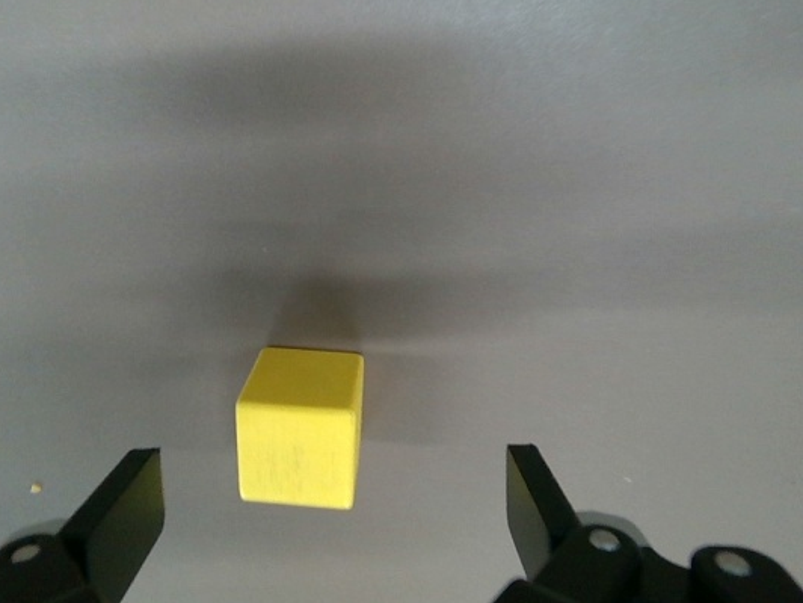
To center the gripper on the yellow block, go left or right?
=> Left.
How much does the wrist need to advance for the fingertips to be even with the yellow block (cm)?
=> 7.6 centimeters.
